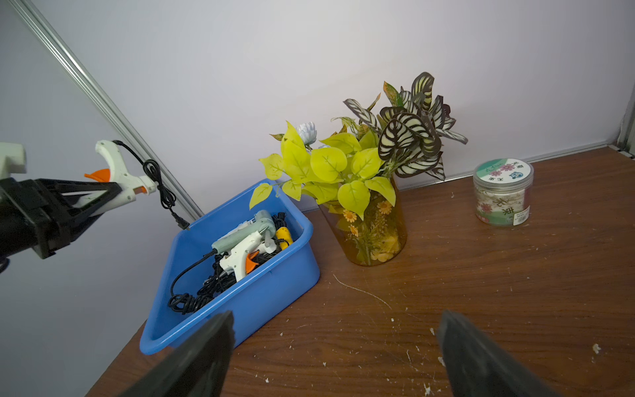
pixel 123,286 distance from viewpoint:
24.3 in
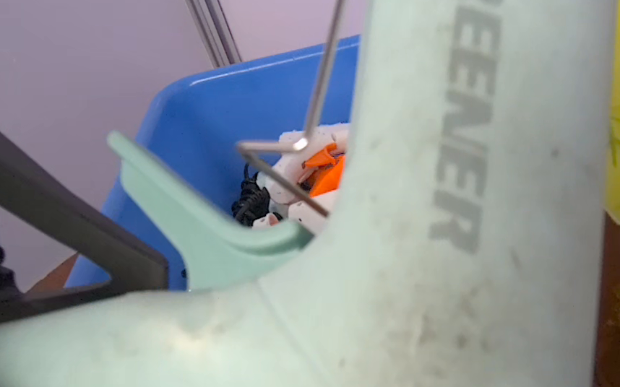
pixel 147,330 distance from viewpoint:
3.0 in
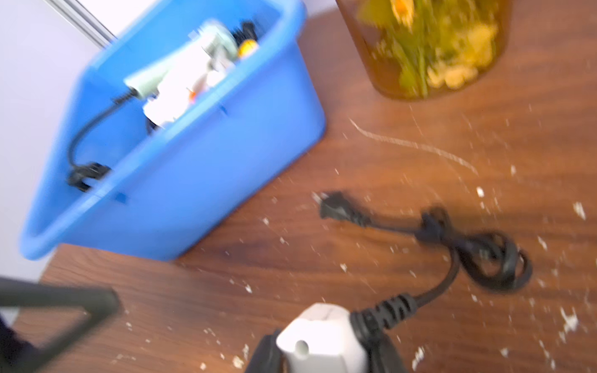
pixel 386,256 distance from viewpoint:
8.9 in
